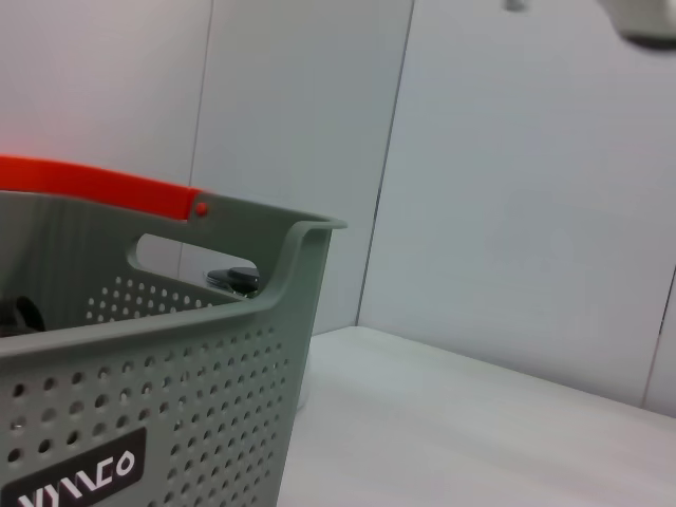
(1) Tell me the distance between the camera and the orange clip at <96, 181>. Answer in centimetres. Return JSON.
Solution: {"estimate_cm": 46.2}
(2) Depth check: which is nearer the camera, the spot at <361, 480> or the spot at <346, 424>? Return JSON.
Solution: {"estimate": "spot at <361, 480>"}
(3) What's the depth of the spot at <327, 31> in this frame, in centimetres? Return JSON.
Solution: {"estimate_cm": 73.5}
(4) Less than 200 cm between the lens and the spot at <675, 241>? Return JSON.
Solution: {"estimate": true}
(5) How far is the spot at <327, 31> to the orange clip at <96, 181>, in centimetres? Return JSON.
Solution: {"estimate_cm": 37.7}
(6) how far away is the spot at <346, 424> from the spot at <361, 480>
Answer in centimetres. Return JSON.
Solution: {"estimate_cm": 10.4}
